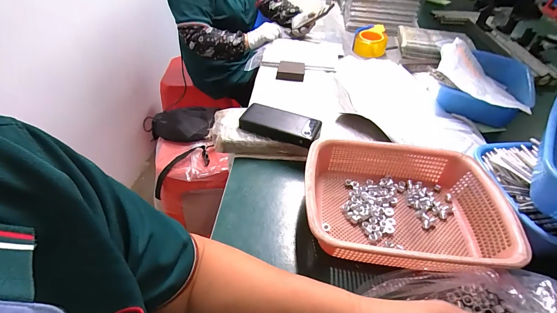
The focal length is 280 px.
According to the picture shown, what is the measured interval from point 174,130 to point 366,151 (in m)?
0.671

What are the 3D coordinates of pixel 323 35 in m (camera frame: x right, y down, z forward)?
(0.161, -0.438, 1.029)

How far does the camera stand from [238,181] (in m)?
0.522

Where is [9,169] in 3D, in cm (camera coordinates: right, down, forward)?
(-15.1, 0.7, 16.0)

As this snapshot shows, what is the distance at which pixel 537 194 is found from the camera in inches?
15.93

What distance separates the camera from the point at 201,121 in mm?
972

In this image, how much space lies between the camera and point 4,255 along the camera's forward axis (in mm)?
140

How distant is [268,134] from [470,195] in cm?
36.7

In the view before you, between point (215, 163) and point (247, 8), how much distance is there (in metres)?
0.589

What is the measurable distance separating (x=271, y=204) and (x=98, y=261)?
1.059 ft

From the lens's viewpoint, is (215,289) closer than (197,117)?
Yes

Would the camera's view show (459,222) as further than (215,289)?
Yes

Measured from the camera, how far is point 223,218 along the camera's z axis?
0.461 meters

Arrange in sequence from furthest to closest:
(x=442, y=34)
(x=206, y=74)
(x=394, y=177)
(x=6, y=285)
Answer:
(x=206, y=74)
(x=442, y=34)
(x=394, y=177)
(x=6, y=285)

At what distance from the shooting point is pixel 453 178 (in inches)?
19.80

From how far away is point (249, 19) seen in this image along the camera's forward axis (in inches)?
42.52

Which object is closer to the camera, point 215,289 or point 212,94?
point 215,289

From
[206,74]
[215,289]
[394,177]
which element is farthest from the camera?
[206,74]

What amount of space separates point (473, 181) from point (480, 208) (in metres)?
0.046

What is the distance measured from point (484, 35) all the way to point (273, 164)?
1.029 metres

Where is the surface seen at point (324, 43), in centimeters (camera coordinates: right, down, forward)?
(15.4, -38.2, 96.1)

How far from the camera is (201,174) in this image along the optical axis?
855 millimetres

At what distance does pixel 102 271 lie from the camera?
0.610ft
